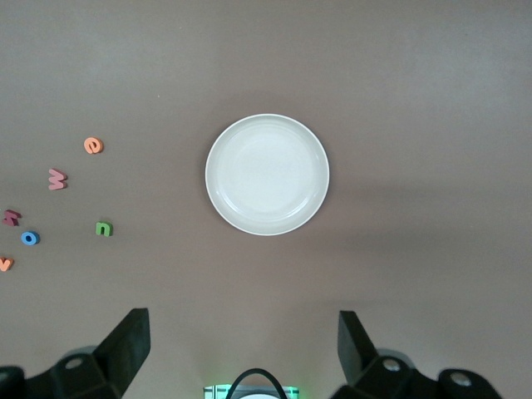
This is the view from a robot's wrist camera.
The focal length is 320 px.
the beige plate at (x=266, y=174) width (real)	0.200 m.
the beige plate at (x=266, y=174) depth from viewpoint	0.535 m.
